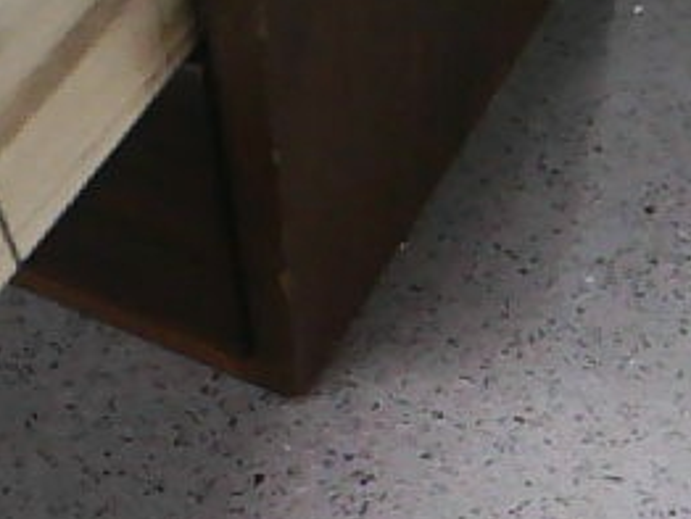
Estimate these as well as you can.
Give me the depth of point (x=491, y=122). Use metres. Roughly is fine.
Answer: Approximately 0.39 m.
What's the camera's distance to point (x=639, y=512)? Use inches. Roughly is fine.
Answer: I'd say 12 in.
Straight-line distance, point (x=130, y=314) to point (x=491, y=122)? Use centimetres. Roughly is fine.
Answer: About 12 cm.
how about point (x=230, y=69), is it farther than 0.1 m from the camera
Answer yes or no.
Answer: Yes.
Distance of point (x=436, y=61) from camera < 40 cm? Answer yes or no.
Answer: Yes.
